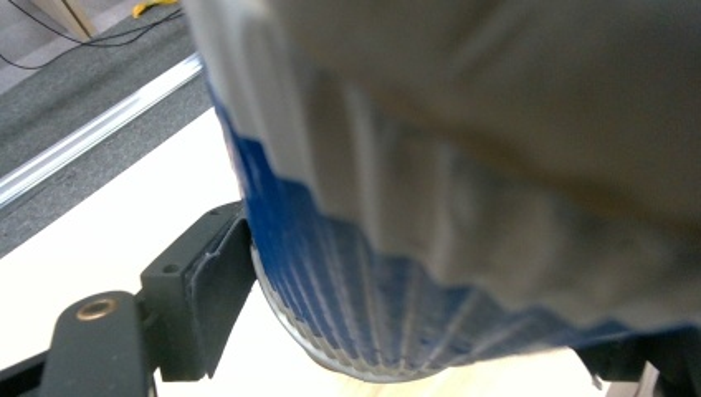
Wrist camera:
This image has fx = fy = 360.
How far is point x=146, y=116 from me, looking through this camera? (in cm) Tell me briefly. -> Looks like 125.8 cm.
How far is point x=66, y=88 from me, looking through this camera? (in cm) Tell me briefly. -> Looks like 129.0 cm.
How far is point x=152, y=113 from me, looking through this camera? (in cm) Tell me briefly. -> Looks like 126.7 cm.
How far is point x=38, y=321 from me, looking through this camera? (in cm) Tell me briefly. -> Looks like 38.3 cm.
How far is point x=268, y=381 from me, looking through this camera? (in cm) Tell me briefly. -> Looks like 37.5 cm.
How far is point x=283, y=361 from me, looking through this camera? (in cm) Tell me briefly. -> Looks like 38.3 cm.
From where this photo was taken, how far away is point x=123, y=278? (in cm) Tell me briefly. -> 40.8 cm.
